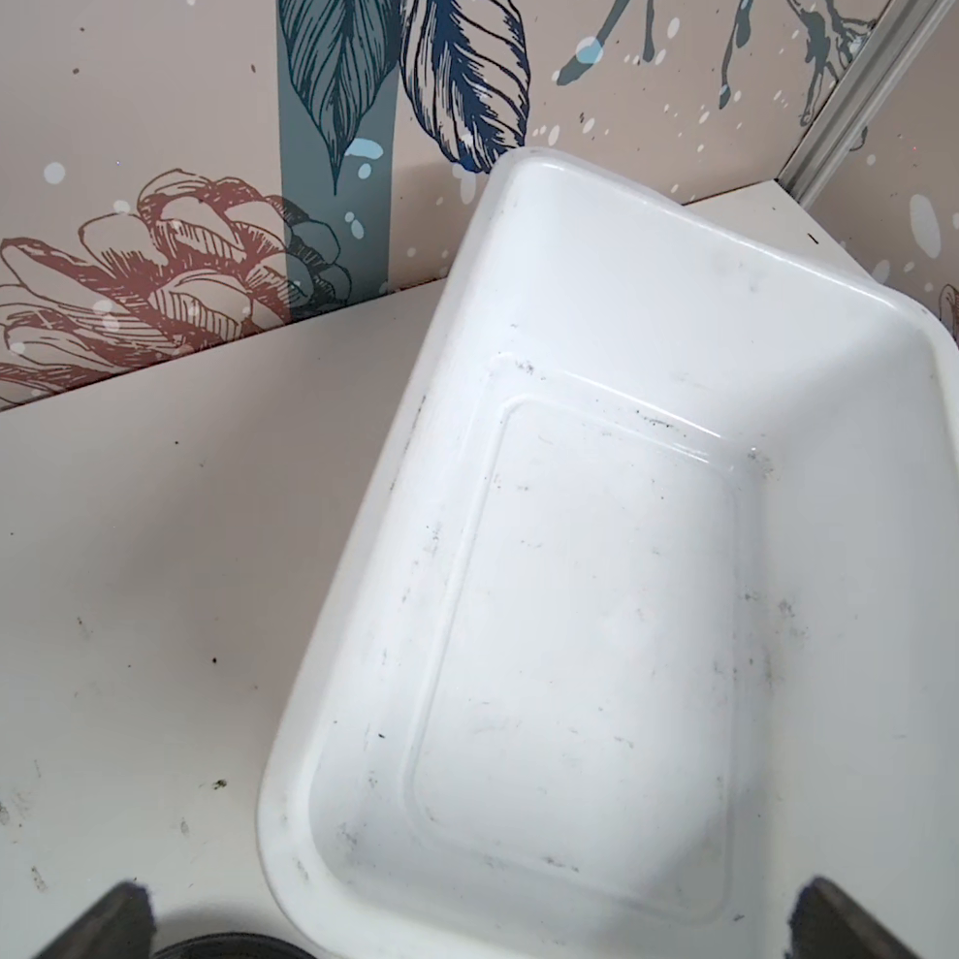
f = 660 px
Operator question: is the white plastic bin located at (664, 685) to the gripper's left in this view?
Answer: no
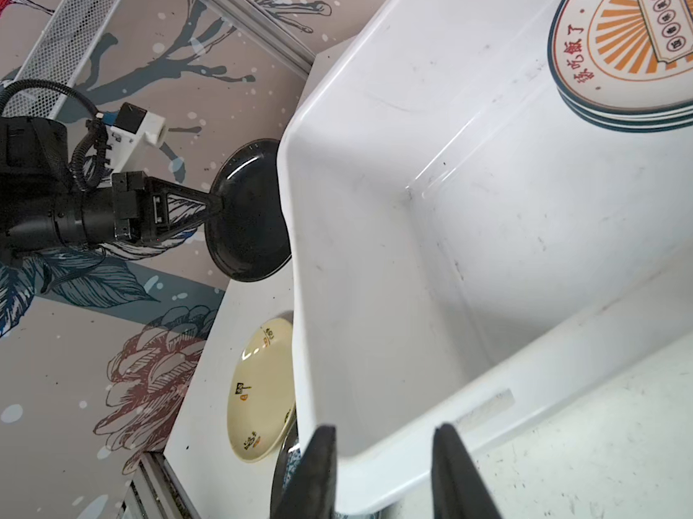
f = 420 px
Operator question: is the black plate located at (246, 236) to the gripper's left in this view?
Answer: yes
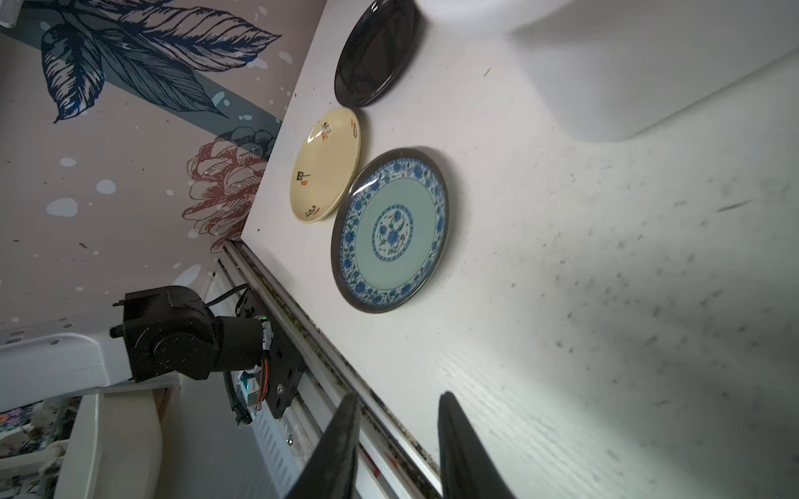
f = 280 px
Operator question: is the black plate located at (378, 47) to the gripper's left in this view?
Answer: yes
